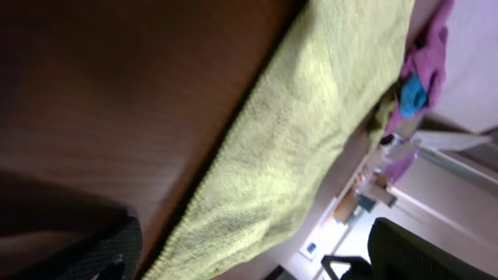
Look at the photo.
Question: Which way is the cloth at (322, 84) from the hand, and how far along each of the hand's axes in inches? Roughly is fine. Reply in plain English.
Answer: Estimate: 2 inches right, 1 inch up and 4 inches forward.

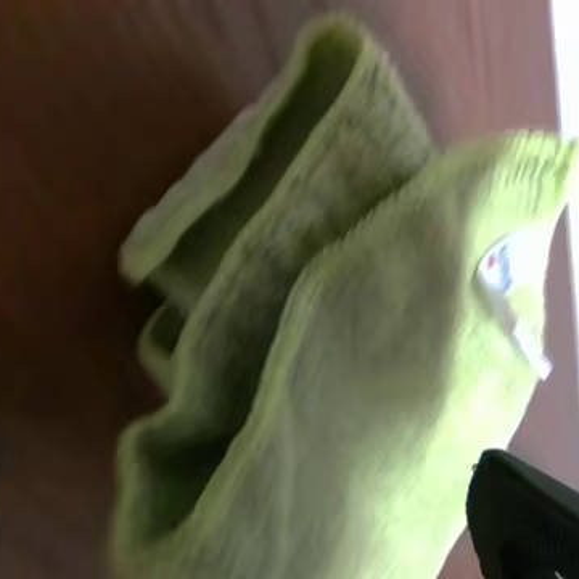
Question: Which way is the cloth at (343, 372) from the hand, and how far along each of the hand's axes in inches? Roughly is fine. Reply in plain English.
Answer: Estimate: 1 inch right, 1 inch up and 0 inches forward.

